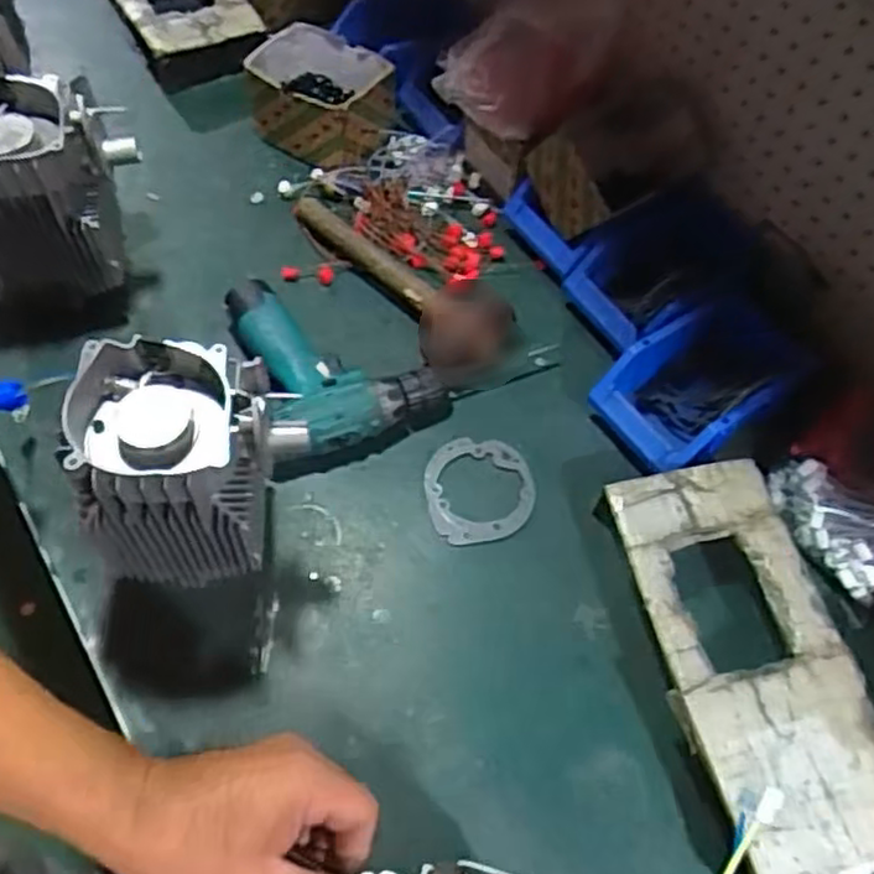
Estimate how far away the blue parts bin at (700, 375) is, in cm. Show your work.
Opposite edges: (764, 318), (636, 459)
Real span ≈ 18.1 cm
Span in pixels = √((764 − 636)² + (459 − 318)²) = 190 px
Focal length ≈ 820 px
Depth = focal length × real span / span in pixels = 820 × 18.1 / 190 = 78.1 cm
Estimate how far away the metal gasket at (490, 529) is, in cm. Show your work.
Opposite edges: (424, 491), (536, 492)
Real span ≈ 10.4 cm
Span in pixels = √((536 − 424)² + (492 − 491)²) = 112 px
Depth = focal length × real span / span in pixels = 820 × 10.4 / 112 = 76.1 cm
